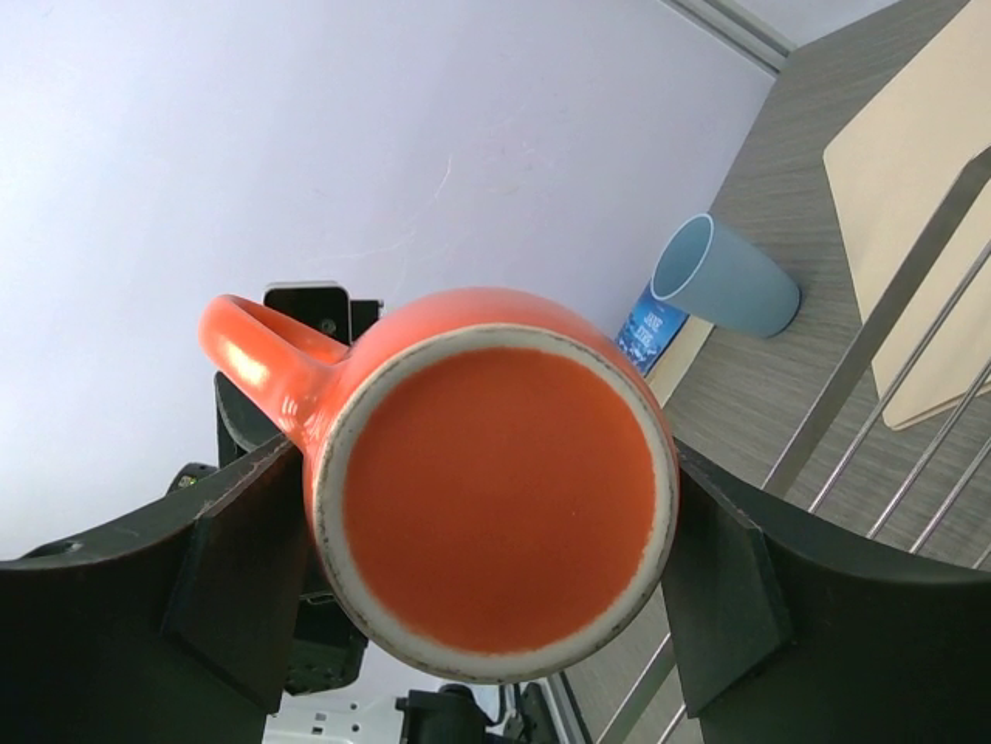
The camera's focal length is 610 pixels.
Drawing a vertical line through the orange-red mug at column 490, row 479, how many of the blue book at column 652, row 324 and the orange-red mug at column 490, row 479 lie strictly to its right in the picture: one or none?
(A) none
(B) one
B
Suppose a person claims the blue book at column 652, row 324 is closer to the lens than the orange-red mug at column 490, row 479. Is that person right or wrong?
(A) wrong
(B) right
A
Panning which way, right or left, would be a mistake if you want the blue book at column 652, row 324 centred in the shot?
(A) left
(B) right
A
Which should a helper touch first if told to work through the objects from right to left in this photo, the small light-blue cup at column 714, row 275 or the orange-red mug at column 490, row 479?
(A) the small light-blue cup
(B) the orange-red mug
A
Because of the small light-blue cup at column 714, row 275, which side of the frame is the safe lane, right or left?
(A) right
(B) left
B
